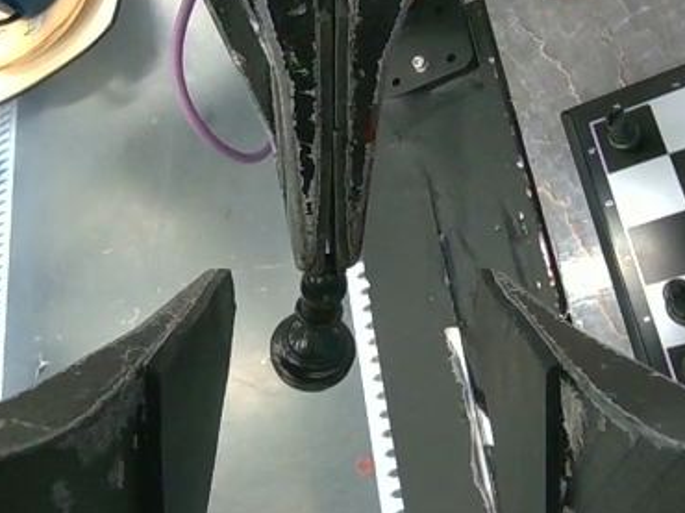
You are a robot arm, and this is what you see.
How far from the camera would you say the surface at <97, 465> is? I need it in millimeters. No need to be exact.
Approx. 73 mm
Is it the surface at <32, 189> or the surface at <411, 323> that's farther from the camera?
The surface at <32, 189>
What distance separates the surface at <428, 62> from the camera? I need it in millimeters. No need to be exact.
Approx. 464 mm
